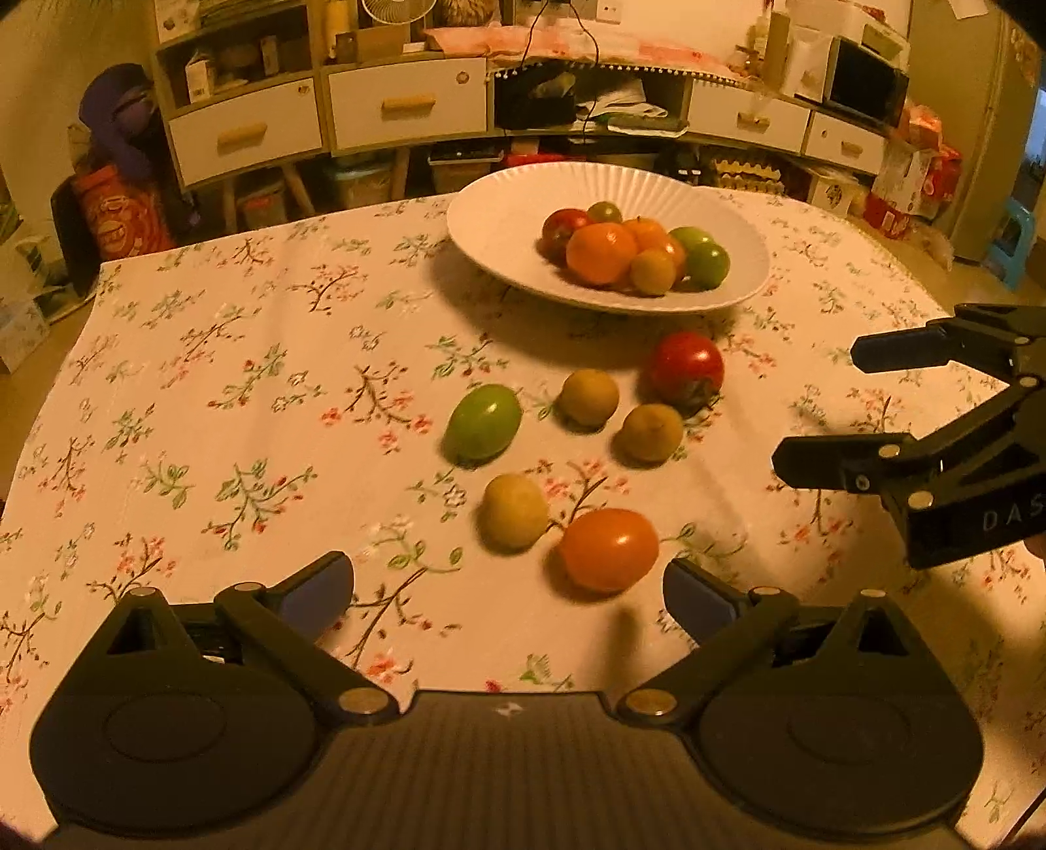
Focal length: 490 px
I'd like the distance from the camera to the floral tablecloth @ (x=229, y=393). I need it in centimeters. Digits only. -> 23.6
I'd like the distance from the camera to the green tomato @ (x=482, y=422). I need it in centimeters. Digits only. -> 20.2
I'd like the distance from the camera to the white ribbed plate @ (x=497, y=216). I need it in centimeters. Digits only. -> 31.0
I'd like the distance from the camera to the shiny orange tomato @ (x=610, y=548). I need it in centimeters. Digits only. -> 16.2
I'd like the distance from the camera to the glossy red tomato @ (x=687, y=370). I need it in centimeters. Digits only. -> 21.5
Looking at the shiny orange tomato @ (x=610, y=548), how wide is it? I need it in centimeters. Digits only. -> 3.6
